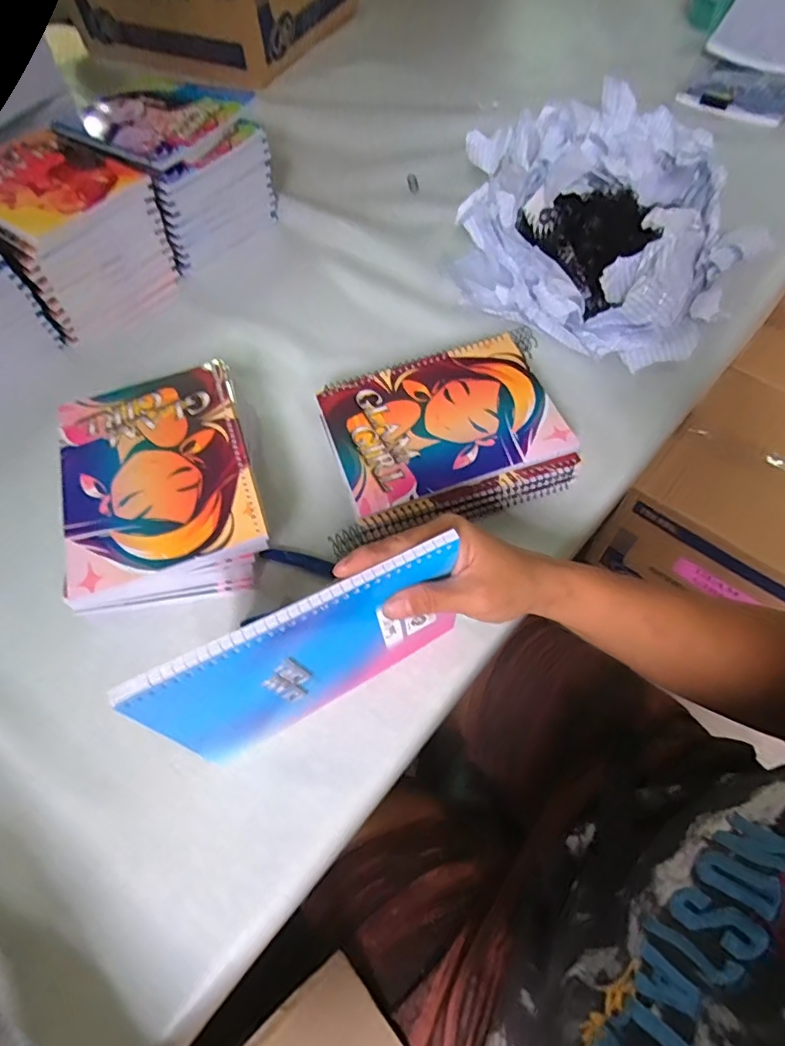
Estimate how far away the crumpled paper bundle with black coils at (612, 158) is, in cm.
57.8
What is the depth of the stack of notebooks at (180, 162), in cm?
67.6
